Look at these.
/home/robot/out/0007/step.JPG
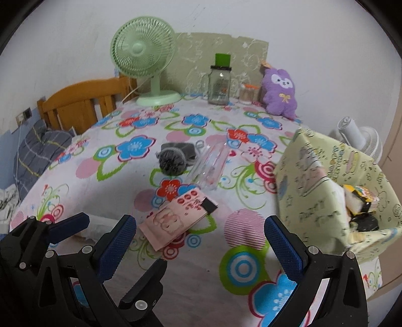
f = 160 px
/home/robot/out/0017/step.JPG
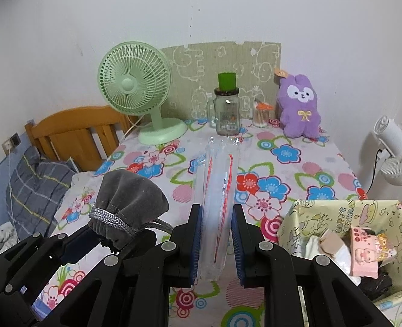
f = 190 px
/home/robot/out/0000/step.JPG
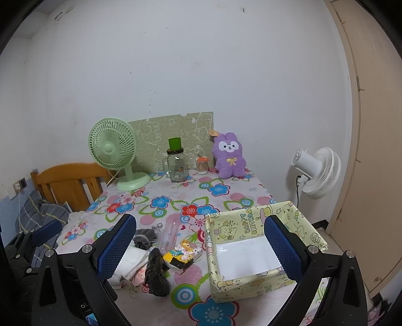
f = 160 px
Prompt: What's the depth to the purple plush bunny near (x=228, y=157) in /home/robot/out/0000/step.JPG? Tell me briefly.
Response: 65.1 centimetres or so.

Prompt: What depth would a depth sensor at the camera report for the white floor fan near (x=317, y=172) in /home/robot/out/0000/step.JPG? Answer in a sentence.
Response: That's 61.4 centimetres.

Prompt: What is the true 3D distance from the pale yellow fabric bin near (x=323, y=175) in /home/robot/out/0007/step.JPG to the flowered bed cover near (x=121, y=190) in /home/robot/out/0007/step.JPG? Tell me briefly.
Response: 24.5 centimetres or so.

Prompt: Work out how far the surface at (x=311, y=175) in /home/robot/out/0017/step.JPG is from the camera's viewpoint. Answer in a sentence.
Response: It's roughly 37.2 centimetres from the lens.

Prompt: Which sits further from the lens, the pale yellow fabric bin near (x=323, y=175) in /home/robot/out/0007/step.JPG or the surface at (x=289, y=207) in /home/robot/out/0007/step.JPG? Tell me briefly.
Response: the surface at (x=289, y=207) in /home/robot/out/0007/step.JPG

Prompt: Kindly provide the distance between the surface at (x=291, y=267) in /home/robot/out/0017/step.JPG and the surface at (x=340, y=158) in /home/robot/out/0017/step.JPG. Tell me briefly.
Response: ~49.4 centimetres

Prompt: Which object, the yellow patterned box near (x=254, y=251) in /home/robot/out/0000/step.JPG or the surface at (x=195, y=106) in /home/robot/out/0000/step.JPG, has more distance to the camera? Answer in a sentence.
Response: The surface at (x=195, y=106) in /home/robot/out/0000/step.JPG is further away.

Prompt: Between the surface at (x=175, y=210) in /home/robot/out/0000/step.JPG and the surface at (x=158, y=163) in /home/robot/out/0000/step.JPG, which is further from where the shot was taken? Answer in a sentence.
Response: The surface at (x=158, y=163) in /home/robot/out/0000/step.JPG sits farther back.

